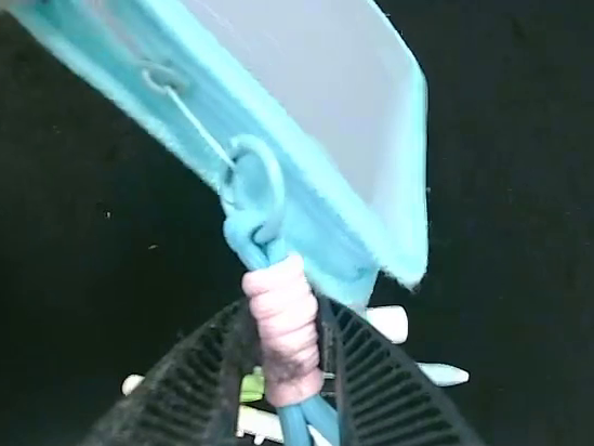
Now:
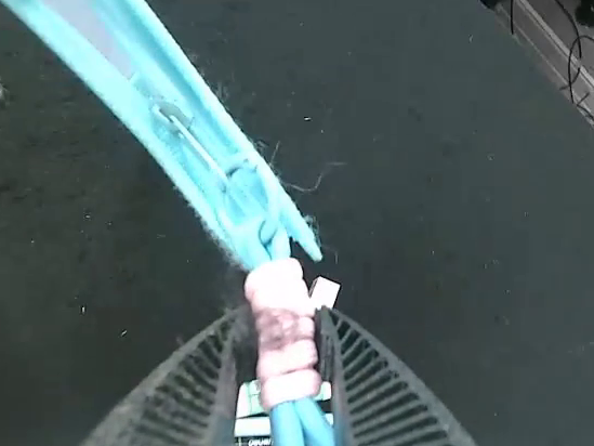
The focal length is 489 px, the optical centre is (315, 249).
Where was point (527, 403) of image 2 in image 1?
[586, 403]
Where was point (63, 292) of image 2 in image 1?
[92, 207]
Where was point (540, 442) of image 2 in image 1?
out of view
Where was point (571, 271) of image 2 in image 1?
out of view
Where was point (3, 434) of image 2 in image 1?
[12, 356]
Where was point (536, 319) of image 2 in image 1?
out of view
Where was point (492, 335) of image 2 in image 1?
[563, 324]
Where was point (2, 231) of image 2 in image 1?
[29, 124]
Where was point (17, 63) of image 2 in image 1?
out of view
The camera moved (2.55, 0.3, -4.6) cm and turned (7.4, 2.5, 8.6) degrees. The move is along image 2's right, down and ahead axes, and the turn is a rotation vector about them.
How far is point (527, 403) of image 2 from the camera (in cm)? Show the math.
Match in image 1: (586, 403)
Lens distortion: small
Corrected for the turn = (586, 403) rotated by (-7.4, -2.5, -8.6) degrees = (595, 428)
Shift in x = 595 − 527 = 68 px
Pixels from centre = 595 − 315 = 280 px
Depth = (focal length × move right − pixels from centre × move ahead) ÷ shift = (489 × 2.55 − 280 × (-4.6)) ÷ 68 = (1246.95 − (-1288)) ÷ 68 = 2534.95 ÷ 68 = 37.3 cm
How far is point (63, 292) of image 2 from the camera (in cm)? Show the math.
Match in image 1: (92, 207)
Lens distortion: small
Corrected for the turn = (92, 207) rotated by (-7.4, -2.5, -8.6) degrees = (66, 306)
Shift in y = 306 − 292 = 14 px
Pixels from centre = 306 − 249 = 57 px
Depth = (focal length × move down − pixels from centre × move ahead) ÷ shift = (489 × 0.3 − 57 × (-4.6)) ÷ 14 = (146.7 − (-262.2)) ÷ 14 = 408.9 ÷ 14 = 29.2 cm
